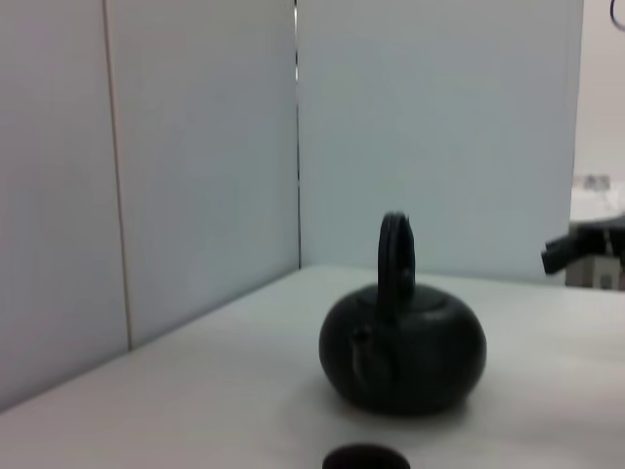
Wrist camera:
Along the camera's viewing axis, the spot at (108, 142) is 57.5 centimeters out.
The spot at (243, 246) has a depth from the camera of 80.8 centimeters.
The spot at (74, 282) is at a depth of 55.2 centimeters.
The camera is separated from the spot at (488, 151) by 82.6 centimeters.
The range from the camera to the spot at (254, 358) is 58.9 centimeters.
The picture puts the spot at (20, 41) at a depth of 48.4 centimeters.
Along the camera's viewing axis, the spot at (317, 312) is 72.7 centimeters out.
